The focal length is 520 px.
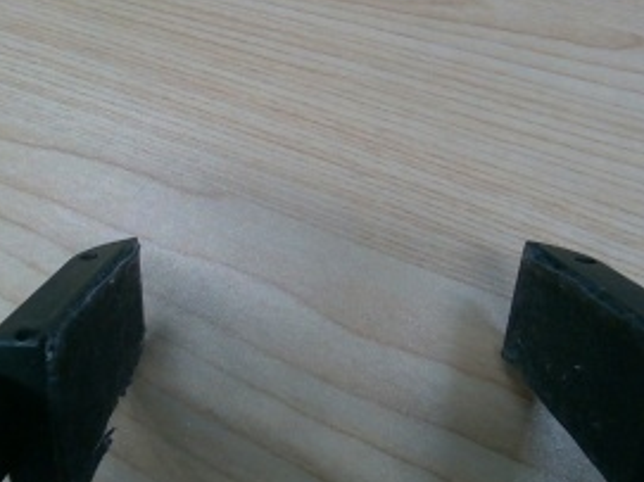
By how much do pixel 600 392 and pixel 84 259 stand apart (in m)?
0.077

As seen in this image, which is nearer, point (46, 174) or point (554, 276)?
point (554, 276)

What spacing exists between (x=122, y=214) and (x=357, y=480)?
0.247 ft

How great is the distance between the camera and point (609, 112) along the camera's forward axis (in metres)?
0.141

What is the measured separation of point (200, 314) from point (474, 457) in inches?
2.32

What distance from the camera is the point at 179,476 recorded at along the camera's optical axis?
90mm

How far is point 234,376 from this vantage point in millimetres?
100

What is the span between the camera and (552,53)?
151mm

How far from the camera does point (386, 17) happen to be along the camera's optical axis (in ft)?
0.503

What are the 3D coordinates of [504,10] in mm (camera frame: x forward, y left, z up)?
(158, -53, 68)

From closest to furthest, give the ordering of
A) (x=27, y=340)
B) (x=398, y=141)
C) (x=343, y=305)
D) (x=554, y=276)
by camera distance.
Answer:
(x=27, y=340), (x=554, y=276), (x=343, y=305), (x=398, y=141)

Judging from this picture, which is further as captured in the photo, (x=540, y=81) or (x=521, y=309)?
(x=540, y=81)

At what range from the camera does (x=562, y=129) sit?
137 mm

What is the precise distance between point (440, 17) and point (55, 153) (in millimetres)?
114

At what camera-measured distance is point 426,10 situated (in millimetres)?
156

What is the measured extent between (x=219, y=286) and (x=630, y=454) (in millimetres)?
75

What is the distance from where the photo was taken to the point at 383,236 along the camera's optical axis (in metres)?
0.118

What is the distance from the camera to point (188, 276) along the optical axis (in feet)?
0.358

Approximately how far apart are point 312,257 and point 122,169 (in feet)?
0.167

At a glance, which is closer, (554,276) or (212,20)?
(554,276)

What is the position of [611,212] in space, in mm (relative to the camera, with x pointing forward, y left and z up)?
(126, -67, 7)

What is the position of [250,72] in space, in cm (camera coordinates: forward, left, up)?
(14.0, 2.0, 4.6)

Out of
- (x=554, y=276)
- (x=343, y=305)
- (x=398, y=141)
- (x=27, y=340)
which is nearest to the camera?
(x=27, y=340)
